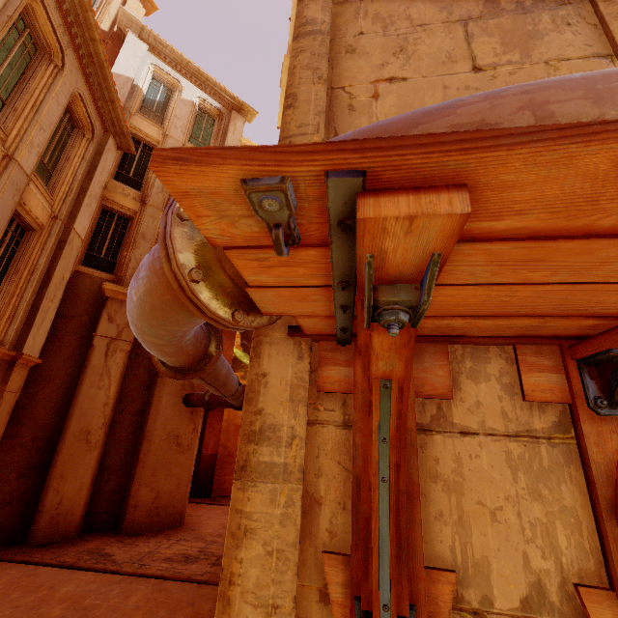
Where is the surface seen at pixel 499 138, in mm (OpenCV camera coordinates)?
(347, -310, 562)

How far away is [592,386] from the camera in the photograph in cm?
145

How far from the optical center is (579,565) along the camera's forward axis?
129 centimetres

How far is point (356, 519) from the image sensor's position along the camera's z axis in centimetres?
142

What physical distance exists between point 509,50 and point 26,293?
35.2 feet

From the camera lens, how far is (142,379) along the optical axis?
1112 cm

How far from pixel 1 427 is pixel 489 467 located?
10763 mm

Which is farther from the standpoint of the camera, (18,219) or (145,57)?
(145,57)

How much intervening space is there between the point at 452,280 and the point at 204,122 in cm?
1876

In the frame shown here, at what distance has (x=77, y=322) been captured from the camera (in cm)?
1027

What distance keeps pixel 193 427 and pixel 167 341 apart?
34.5 feet

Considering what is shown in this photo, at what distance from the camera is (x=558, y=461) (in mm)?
1434

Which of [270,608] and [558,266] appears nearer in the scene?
[558,266]

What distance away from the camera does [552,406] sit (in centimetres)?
152

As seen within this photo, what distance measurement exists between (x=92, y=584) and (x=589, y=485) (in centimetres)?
912

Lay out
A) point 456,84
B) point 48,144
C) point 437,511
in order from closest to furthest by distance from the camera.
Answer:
point 437,511 < point 456,84 < point 48,144

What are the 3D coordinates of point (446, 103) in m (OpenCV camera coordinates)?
(0.39, -0.59, 0.89)

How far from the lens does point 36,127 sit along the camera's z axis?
740 centimetres

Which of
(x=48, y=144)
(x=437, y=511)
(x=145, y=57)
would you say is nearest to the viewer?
(x=437, y=511)

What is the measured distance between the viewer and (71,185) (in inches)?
368

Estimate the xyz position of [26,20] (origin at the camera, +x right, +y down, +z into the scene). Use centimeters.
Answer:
(-652, -666, 714)

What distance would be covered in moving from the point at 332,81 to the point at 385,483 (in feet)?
9.94

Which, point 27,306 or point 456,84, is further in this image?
point 27,306
